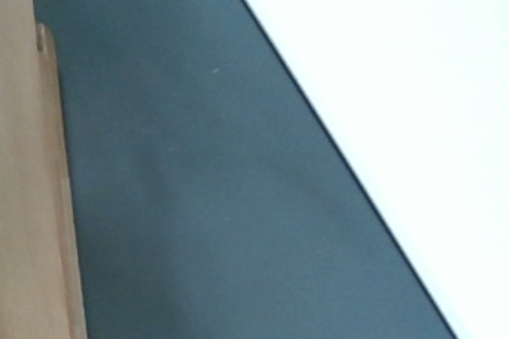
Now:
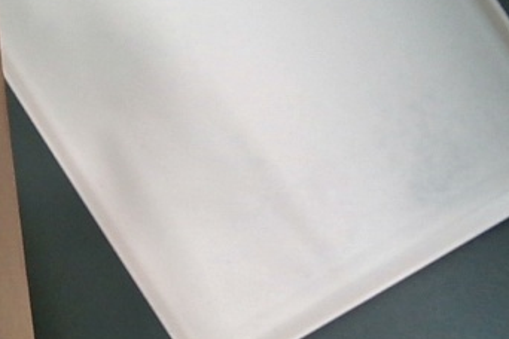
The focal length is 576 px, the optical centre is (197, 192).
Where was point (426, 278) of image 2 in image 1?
out of view
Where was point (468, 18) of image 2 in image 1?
out of view
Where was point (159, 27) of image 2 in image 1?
[466, 4]
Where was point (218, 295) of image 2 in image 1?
out of view
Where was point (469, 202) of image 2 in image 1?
out of view
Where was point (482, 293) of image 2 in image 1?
out of view
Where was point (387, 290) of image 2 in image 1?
out of view
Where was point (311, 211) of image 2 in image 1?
out of view
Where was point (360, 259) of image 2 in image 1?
out of view
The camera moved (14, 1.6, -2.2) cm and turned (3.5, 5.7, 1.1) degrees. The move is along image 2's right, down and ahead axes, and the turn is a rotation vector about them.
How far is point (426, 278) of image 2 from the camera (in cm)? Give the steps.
Match in image 1: out of view, so can't triangulate
Depth by eye: about 34.8 cm
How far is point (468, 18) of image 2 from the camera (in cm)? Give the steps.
Match in image 1: out of view, so can't triangulate
Depth by eye: about 33.0 cm
